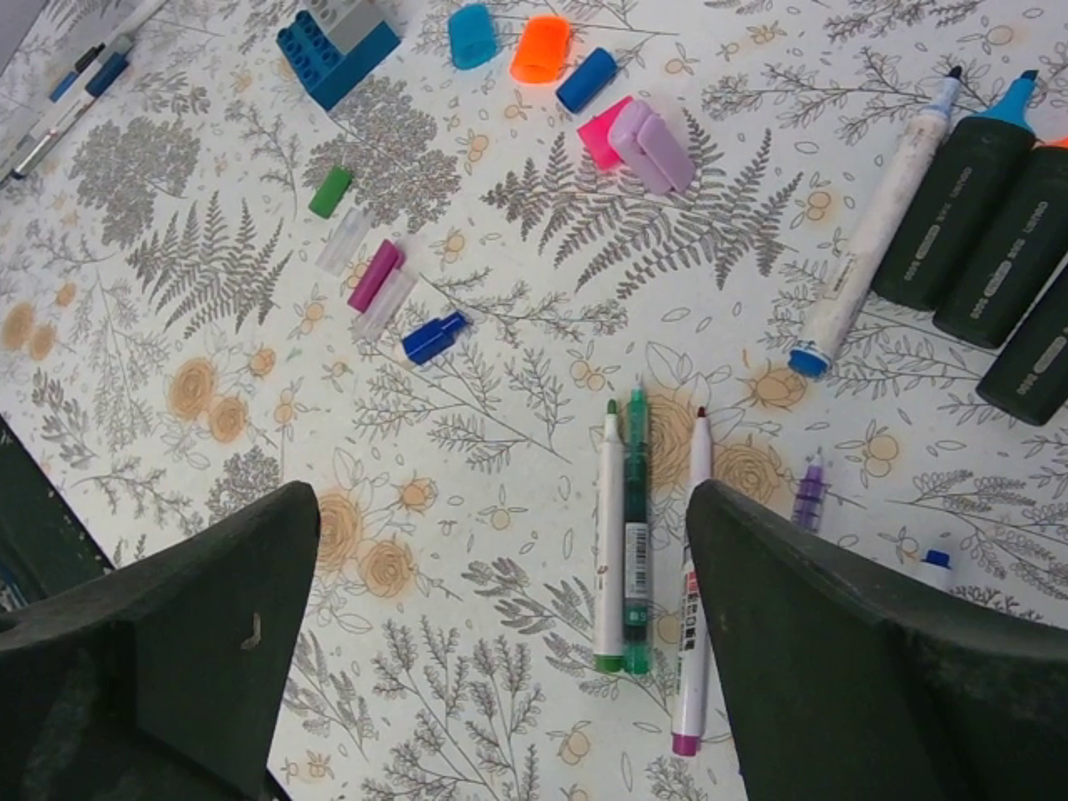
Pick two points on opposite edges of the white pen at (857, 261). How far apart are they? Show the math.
True size ≈ 14.1 cm
Endpoints: (801, 374), (955, 66)
Apparent size = √((955 − 801)² + (374 − 66)²) = 344 px
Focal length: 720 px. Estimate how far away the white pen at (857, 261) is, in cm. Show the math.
Depth = focal length × true size ÷ apparent size = 720 × 14.1 ÷ 344 = 29.5 cm
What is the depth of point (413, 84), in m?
0.43
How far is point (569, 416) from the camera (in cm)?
32.9
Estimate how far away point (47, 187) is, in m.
0.58
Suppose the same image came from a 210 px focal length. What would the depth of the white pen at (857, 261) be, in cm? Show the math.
Depth = focal length × true size ÷ apparent size = 210 × 14.1 ÷ 344 = 8.6 cm
